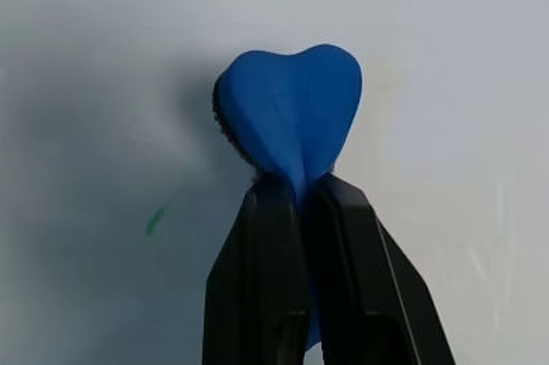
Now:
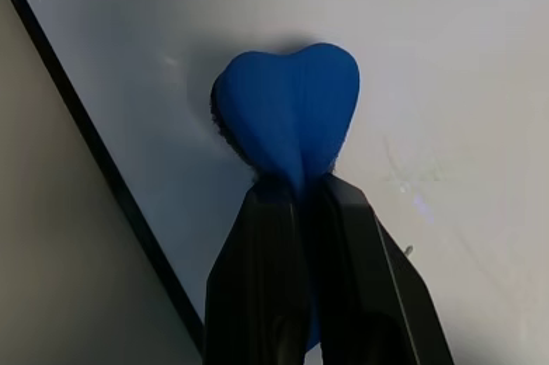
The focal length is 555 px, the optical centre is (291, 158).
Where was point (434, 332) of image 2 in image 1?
on the gripper
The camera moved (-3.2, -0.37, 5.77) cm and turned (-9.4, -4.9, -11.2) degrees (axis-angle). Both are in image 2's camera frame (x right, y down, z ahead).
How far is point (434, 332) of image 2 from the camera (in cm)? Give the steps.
Same point in image 1: it moves with the camera, so can't triangulate
Depth by eye ≈ 8.4 cm
